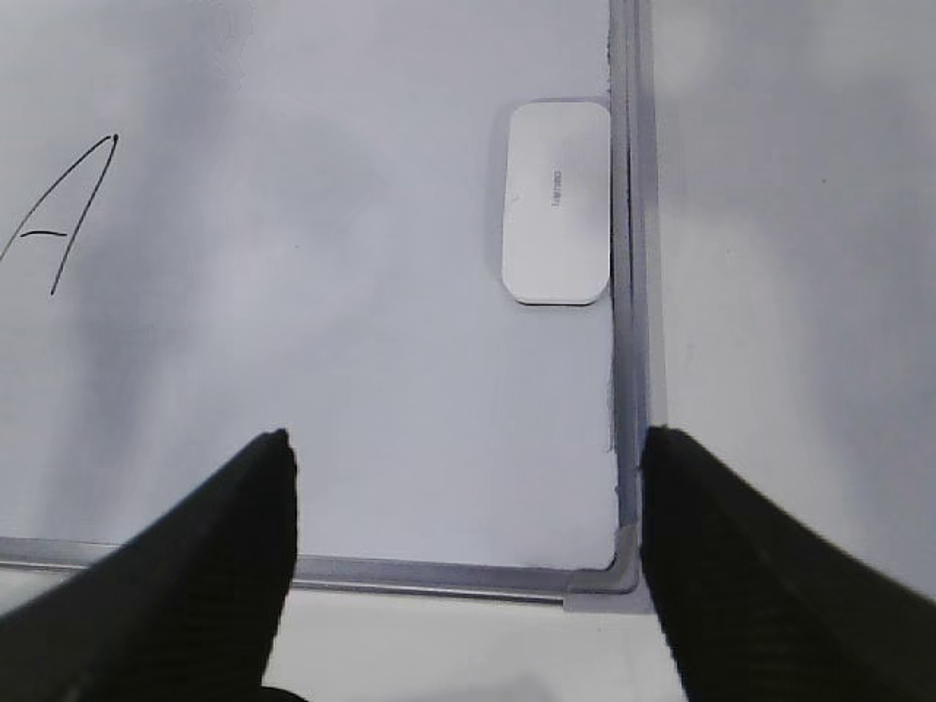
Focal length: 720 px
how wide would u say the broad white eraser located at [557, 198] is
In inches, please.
I'd say 2.4 inches.
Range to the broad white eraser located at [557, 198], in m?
I'd say 0.425 metres.
